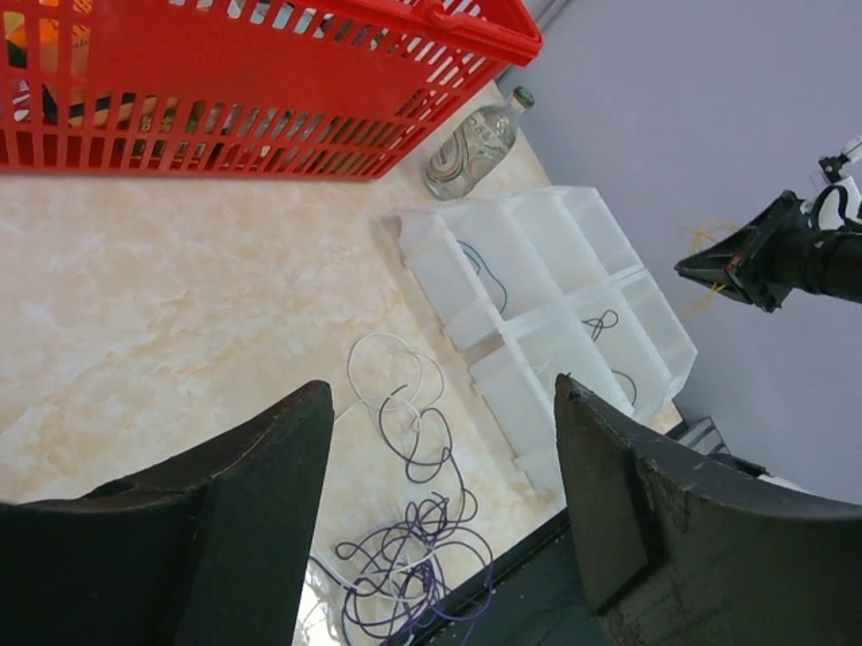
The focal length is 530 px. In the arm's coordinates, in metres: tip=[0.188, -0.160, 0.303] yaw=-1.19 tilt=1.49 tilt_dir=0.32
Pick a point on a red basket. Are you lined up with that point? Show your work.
Red basket: at (252, 88)
Going straight down, the gripper lands at: (194, 555)
Error right in the image: about -0.068 m (measured in the arm's xy plane; from this camera angle, the point appears right of the landing spot)
Error up in the image: about 0.298 m
Image right, in the arm's axes = (cos(yaw), sin(yaw)) = (cos(-1.19), sin(-1.19)) = (0.372, -0.928)
Image up, in the arm's axes = (-sin(yaw), cos(yaw)) = (0.928, 0.372)
Move = error right * image right + error up * image up = -0.068 * (0.372, -0.928) + 0.298 * (0.928, 0.372) = (0.251, 0.174) m
Goal = tip + move = (0.188, -0.160) + (0.251, 0.174) = (0.439, 0.014) m
Length of the move = sqrt(0.251^2 + 0.174^2) = 0.305 m
Lined up (within 0.02 m)? 0.305 >= 0.02, so no
